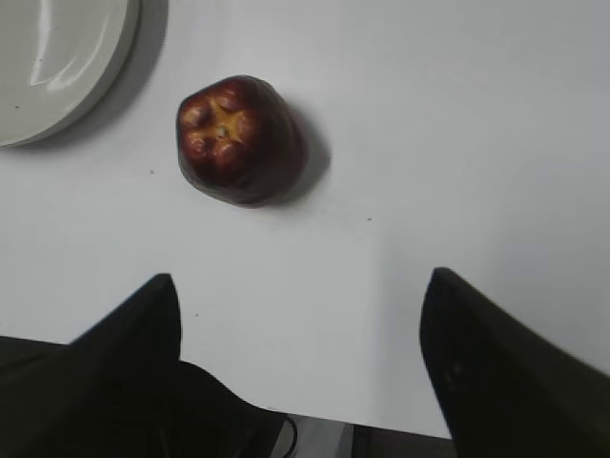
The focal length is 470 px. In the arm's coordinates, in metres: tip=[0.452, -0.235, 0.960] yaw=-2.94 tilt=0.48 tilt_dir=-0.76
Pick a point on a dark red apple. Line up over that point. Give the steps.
Dark red apple: at (240, 140)
Where the gripper would land: (378, 241)
Gap right in the image ~ -0.060 m
Gap up in the image ~ 0.057 m
Image right, in the arm's axes = (cos(yaw), sin(yaw)) = (cos(-2.94), sin(-2.94)) = (-0.980, -0.200)
Image up, in the arm's axes = (-sin(yaw), cos(yaw)) = (0.200, -0.980)
Move = gap right * image right + gap up * image up = -0.060 * (-0.980, -0.200) + 0.057 * (0.200, -0.980) = (0.070, -0.044) m
Goal = tip + move = (0.452, -0.235) + (0.070, -0.044) = (0.522, -0.279) m
Distance to move = sqrt(0.070**2 + (-0.044)**2) = 0.083 m
Lined up before the move (within 0.02 m)? 0.083 >= 0.02, so no
